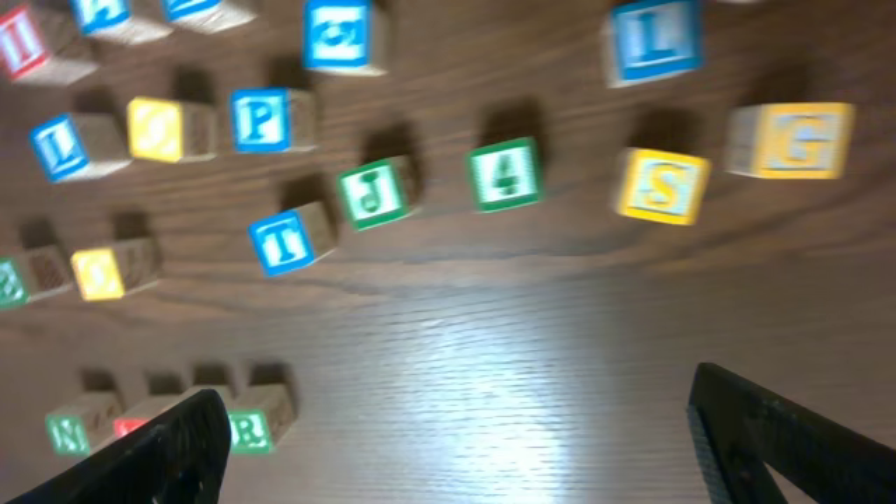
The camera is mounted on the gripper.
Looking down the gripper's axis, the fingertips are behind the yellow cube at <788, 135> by twelve centimetres.
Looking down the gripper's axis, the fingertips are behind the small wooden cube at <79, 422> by fifteen centimetres.
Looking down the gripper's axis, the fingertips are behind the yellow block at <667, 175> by twelve centimetres.
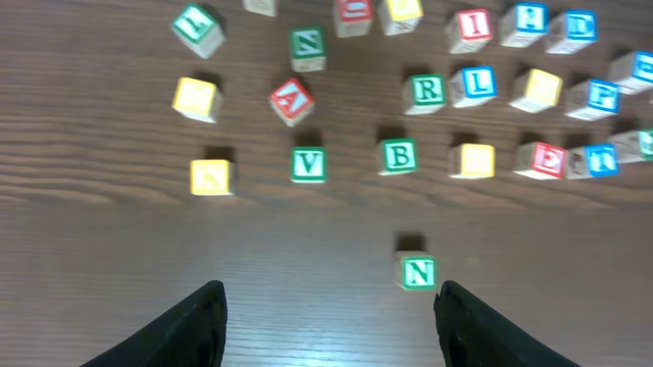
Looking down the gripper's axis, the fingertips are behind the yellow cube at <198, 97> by twenty-two centimetres.
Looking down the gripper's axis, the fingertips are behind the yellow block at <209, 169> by nineteen centimetres.
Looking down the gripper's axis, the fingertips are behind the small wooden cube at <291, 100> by twenty-three centimetres.
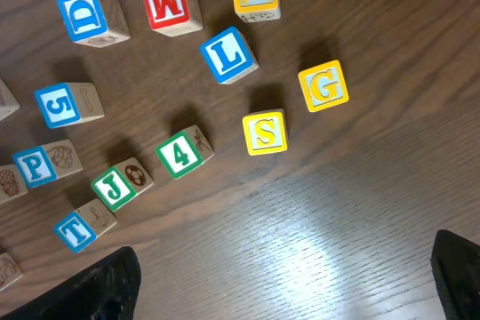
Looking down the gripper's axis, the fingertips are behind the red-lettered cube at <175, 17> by fifteen centimetres.
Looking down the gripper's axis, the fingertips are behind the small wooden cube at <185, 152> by thirteen centimetres.
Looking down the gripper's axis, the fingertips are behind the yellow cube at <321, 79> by fourteen centimetres.
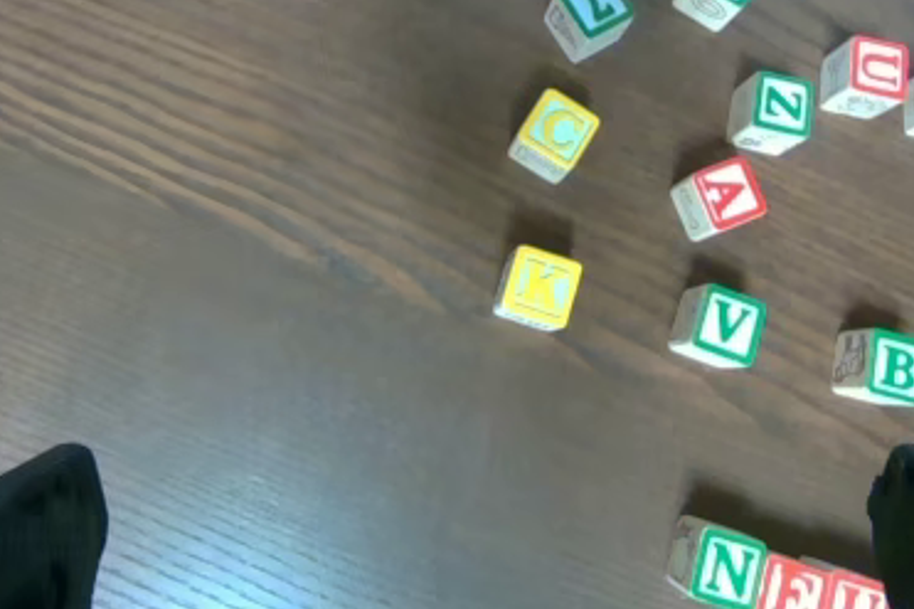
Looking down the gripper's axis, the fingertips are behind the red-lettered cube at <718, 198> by twenty-seven centimetres.
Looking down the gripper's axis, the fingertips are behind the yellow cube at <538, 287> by twenty-three centimetres.
